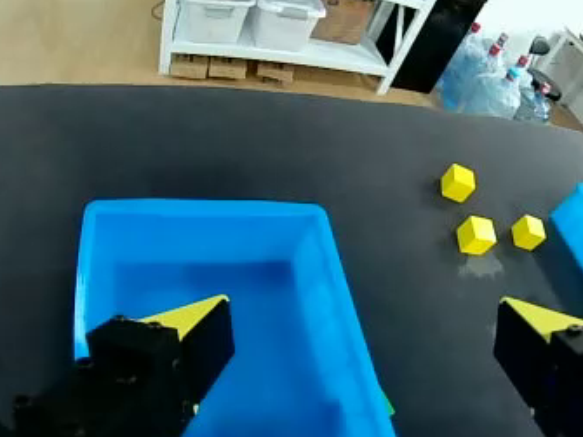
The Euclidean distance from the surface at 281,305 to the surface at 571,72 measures 12 feet.
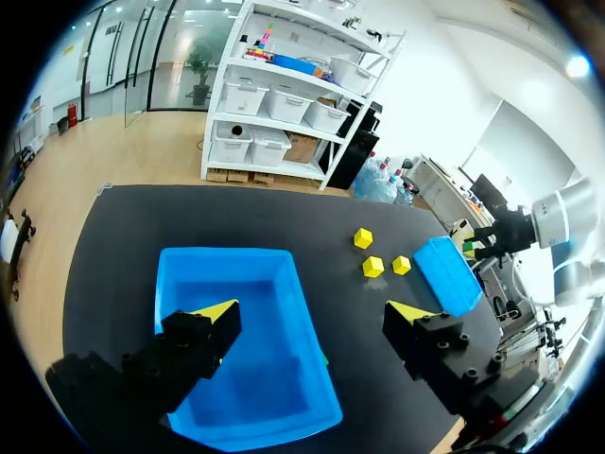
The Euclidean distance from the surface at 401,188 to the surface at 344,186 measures 2 feet.
